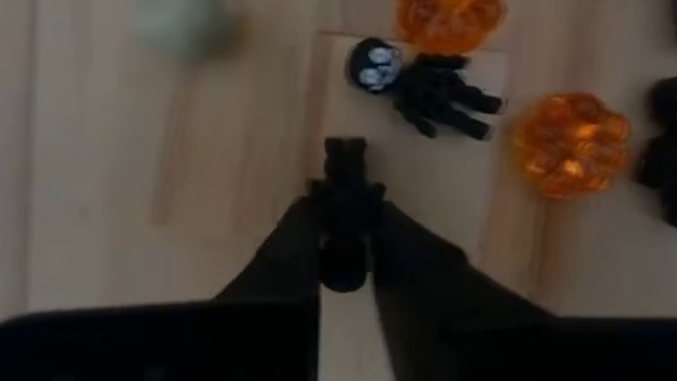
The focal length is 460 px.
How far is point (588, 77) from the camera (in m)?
0.105
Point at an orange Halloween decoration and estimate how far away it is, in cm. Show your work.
Position in the image: (452, 9)
Endpoints: (398, 1), (503, 1)
Size in the image = 503 - 398 = 105 px
Physical size: about 2.2 cm
Distance = focal length * physical size / size in the image = 460 * 2.2 / 105 = 9.6 cm
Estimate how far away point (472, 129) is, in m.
0.096
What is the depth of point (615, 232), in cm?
10.9
